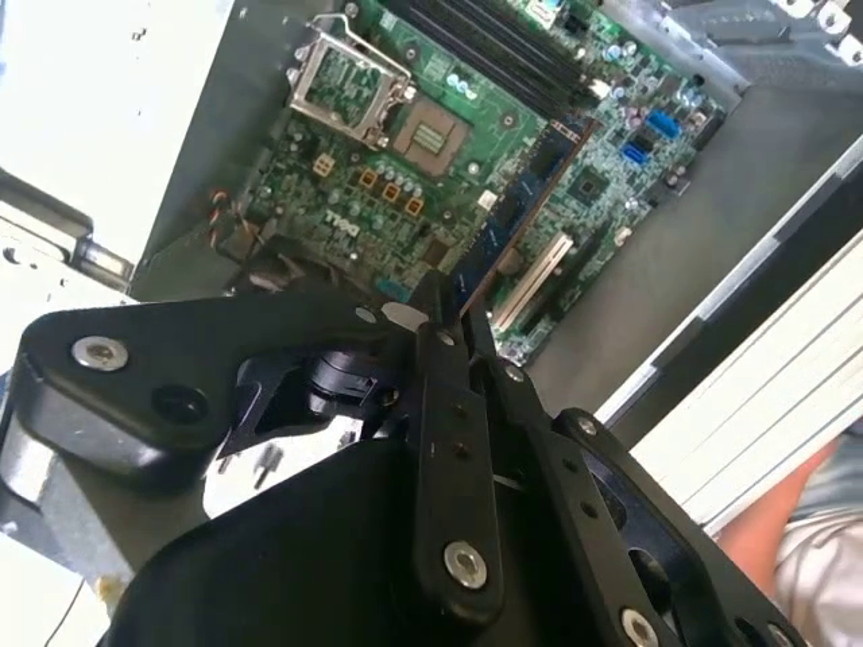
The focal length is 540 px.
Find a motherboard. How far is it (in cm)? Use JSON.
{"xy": [490, 142], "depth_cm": 35.8}
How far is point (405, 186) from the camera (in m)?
0.367
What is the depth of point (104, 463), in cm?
6.6
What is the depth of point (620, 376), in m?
0.310
